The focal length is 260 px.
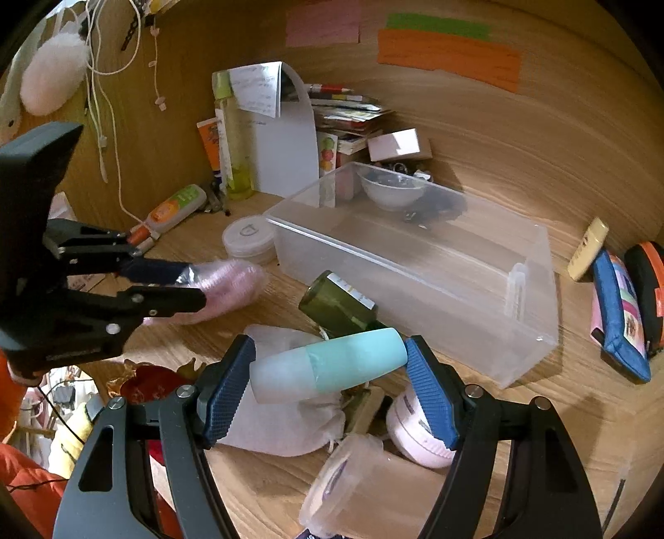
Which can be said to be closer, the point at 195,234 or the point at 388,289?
the point at 388,289

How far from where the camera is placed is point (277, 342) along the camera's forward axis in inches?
7.37

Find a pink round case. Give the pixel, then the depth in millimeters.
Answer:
[411, 431], 113 millimeters

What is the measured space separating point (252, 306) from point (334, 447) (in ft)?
0.50

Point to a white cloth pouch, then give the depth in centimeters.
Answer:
(282, 423), 13.3 centimeters

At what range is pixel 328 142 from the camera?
0.31 metres

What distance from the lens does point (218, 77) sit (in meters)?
0.26

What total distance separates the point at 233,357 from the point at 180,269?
0.10 metres

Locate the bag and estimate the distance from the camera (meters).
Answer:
(233, 282), 0.181 meters

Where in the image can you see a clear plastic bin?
[436, 315]

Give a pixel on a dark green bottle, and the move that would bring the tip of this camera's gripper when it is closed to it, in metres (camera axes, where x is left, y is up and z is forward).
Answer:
[336, 307], offset (-0.005, 0.013, 0.059)

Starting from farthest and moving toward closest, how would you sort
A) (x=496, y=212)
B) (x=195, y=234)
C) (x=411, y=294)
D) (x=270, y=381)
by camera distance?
(x=195, y=234) > (x=496, y=212) > (x=411, y=294) > (x=270, y=381)

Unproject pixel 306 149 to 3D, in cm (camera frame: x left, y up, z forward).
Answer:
(2.9, 16.7, 31.2)

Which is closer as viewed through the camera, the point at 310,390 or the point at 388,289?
the point at 310,390

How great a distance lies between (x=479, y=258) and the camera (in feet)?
0.91

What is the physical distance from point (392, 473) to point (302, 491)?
7.6cm

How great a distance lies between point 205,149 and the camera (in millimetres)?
384

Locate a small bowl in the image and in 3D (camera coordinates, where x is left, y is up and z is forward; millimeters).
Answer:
[392, 195], at (-82, 102, 308)

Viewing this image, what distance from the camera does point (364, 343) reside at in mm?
110

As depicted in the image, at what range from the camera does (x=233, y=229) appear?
285 mm

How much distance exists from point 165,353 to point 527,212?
491 mm

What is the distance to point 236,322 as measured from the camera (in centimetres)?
22.7

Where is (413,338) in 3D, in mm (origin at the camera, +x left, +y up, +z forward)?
(-38, -28, 106)
